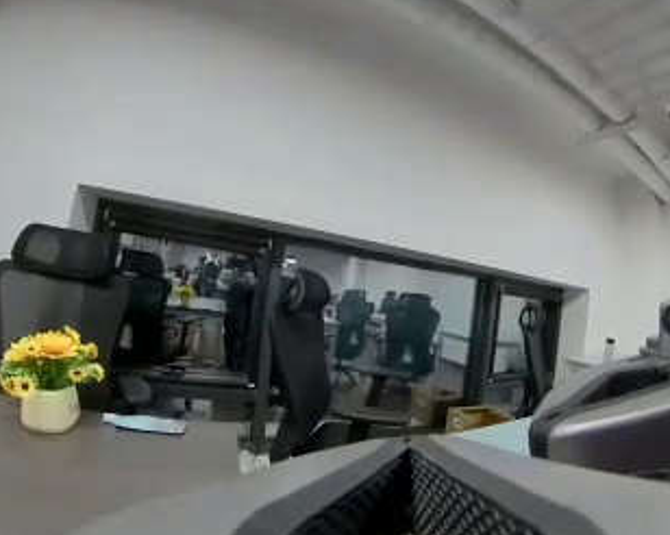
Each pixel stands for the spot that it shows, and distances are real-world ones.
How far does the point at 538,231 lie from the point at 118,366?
2727mm

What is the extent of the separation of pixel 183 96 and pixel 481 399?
2624 millimetres

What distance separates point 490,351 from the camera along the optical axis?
2.179 m

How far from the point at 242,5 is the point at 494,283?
2.372 metres

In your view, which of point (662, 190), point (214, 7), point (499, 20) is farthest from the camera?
point (662, 190)

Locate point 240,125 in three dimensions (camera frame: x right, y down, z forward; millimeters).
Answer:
(-451, -653, 1461)

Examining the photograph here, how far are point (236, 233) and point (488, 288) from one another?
5.788 ft

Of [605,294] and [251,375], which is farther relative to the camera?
[605,294]

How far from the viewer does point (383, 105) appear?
1.695 metres

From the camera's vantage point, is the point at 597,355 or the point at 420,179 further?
the point at 597,355

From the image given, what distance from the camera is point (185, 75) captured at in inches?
54.33

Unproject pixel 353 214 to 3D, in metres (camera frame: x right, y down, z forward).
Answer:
(0.089, -0.267, 1.620)

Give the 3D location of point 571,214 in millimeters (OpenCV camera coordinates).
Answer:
(1892, -450, 2205)

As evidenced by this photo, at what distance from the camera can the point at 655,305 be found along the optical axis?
2041 millimetres

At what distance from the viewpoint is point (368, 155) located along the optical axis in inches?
65.25

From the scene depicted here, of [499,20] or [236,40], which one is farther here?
[236,40]

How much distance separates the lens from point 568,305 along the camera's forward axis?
94.86 inches

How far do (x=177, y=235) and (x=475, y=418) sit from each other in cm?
214.1

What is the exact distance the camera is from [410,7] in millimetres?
1202

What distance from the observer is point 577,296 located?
2346 millimetres

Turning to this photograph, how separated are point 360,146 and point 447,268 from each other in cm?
97.9

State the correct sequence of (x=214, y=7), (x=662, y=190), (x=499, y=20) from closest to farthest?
(x=499, y=20) → (x=214, y=7) → (x=662, y=190)

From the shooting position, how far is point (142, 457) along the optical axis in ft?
1.610
